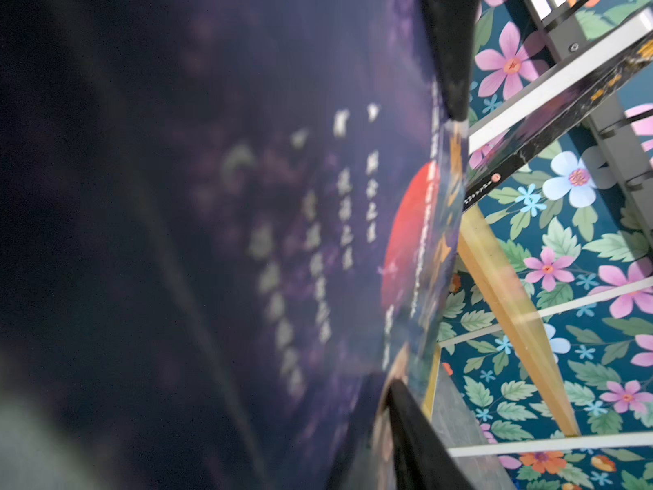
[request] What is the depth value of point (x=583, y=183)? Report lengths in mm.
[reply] 411 millimeters
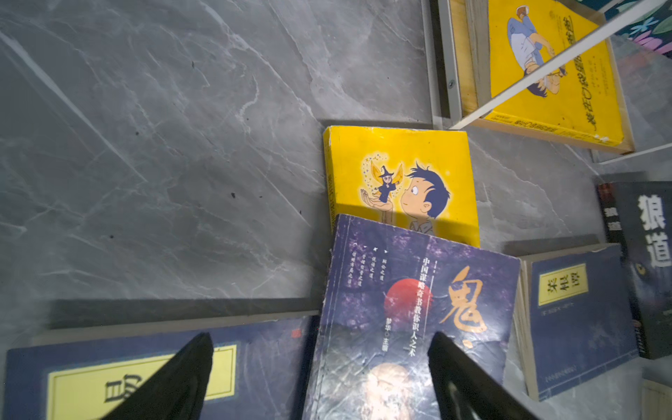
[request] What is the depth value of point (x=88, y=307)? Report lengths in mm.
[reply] 147 millimeters
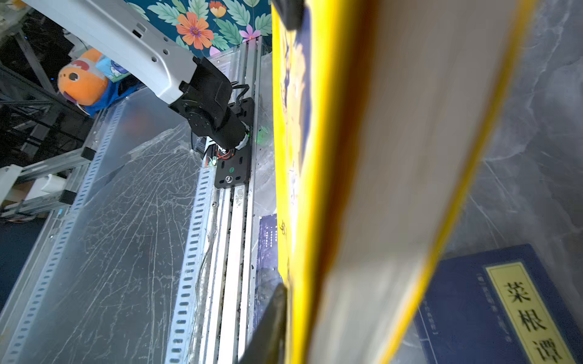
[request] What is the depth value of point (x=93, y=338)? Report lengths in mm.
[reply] 343 millimeters
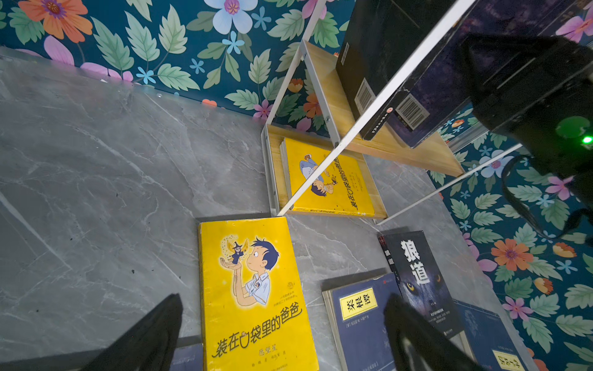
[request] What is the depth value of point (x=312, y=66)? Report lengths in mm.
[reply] 297 millimeters
